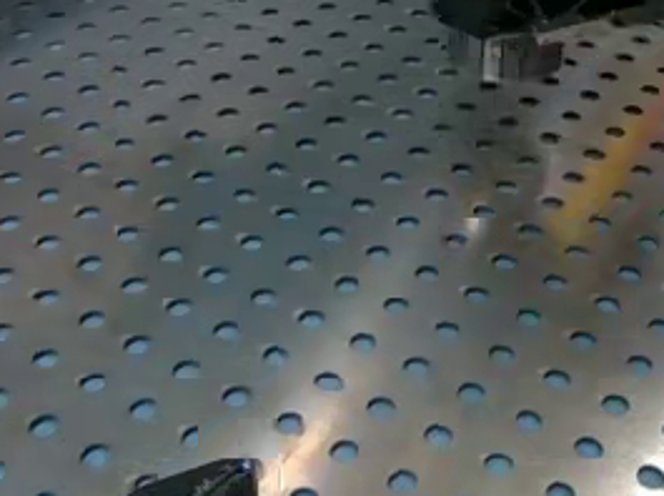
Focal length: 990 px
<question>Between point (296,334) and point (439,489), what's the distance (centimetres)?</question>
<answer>Roughly 6.0 centimeters.</answer>
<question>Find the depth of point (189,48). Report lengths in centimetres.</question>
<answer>Roughly 36.3 centimeters.</answer>
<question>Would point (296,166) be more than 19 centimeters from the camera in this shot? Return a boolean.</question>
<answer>True</answer>
